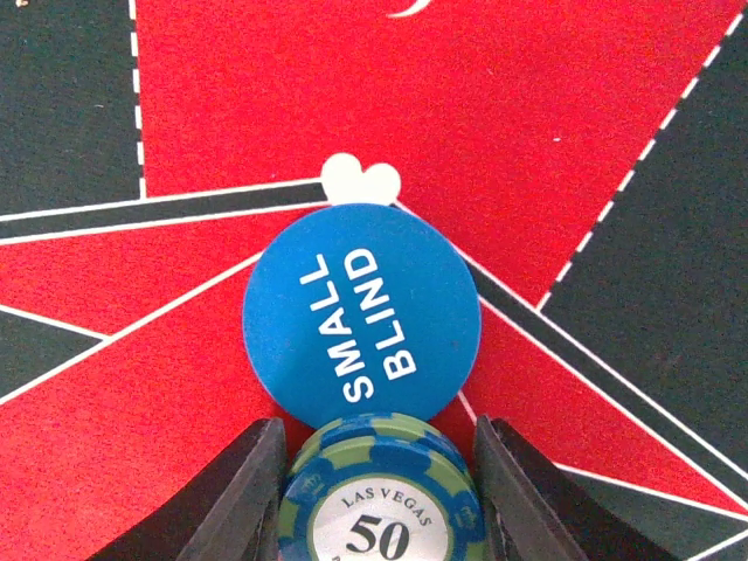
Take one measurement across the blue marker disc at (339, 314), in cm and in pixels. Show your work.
Real span ≈ 4.8 cm
Edges: (244, 321), (478, 306)
Apparent span = √((478 − 244)² + (321 − 306)²) = 234 px
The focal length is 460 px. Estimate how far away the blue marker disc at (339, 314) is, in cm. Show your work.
Distance = focal length × real span ÷ apparent span = 460 × 4.8 ÷ 234 = 9.4 cm
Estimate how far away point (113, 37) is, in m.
0.095
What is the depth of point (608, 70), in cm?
9.3
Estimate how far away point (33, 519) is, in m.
0.100
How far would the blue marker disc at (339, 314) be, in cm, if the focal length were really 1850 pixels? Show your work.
Distance = focal length × real span ÷ apparent span = 1850 × 4.8 ÷ 234 = 37.9 cm
